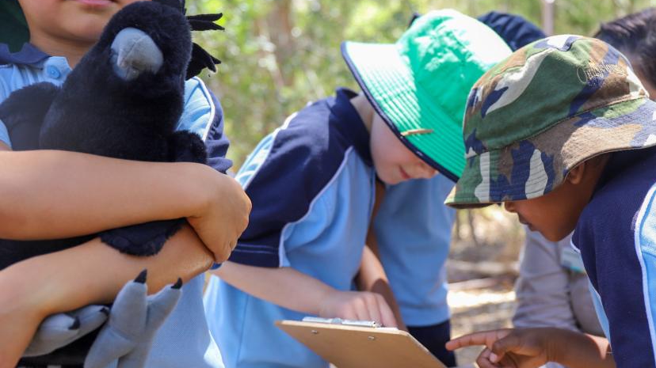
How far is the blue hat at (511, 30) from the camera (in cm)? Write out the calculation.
Opposite edges: (478, 17), (545, 36)
Physical span: about 21.4 cm
Apparent span = sqrt((545 - 478)^2 + (36 - 17)^2) = 70 px
Focal length: about 840 px
Distance = focal length * physical span / apparent span = 840 * 21.4 / 70 = 256.8 cm
